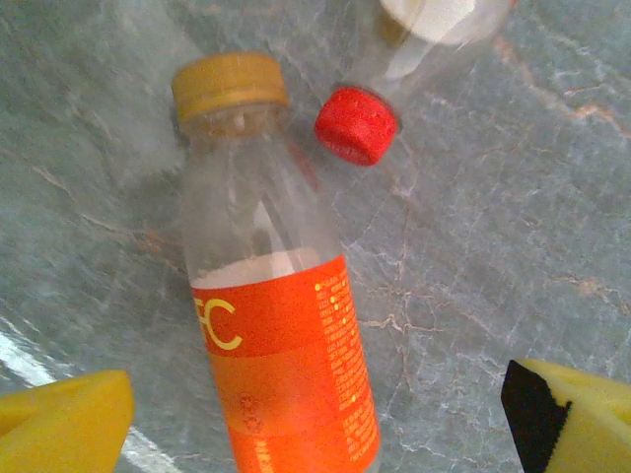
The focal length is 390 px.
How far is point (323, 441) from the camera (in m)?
0.126
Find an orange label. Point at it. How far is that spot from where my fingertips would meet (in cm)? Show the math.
Where the fingertips would meet: at (315, 380), depth ≈ 9.4 cm
Orange label: at (283, 344), depth ≈ 12.1 cm
Forward = object depth − fingertip depth = 12.1 − 9.4 = 2.7 cm
Right of the fingertips ≈ -1.0 cm
Down from the fingertips ≈ -0.1 cm
Straight-line distance = √(forward² + right² + down²) = √(2.7² + (-1.0)² + (-0.1)²) = 2.9 cm
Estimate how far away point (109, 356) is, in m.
0.157
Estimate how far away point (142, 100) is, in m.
0.153
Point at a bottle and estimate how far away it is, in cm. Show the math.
Position in the image: (266, 266)
Opposite edges: (193, 287), (341, 252)
Apparent span = √((341 − 193)² + (287 − 252)²) = 152 px
Actual span ≈ 5.1 cm
Depth = focal length × actual span / apparent span = 390 × 5.1 / 152 = 13.1 cm
